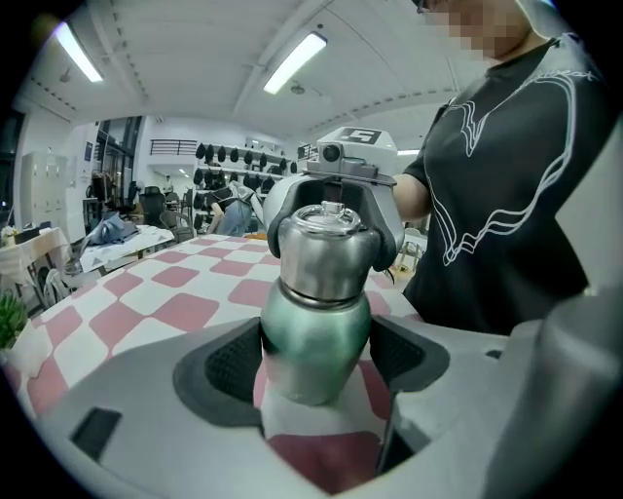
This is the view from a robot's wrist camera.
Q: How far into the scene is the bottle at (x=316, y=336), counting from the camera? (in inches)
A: Depth: 2.6 in.
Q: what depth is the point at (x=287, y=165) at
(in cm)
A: It's 287.5 cm away.
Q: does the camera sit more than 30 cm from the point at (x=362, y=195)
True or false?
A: false
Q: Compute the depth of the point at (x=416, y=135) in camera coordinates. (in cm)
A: 236.1 cm.
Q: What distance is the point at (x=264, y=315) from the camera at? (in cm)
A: It's 7.7 cm away.
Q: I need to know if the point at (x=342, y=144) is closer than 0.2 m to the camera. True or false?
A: true
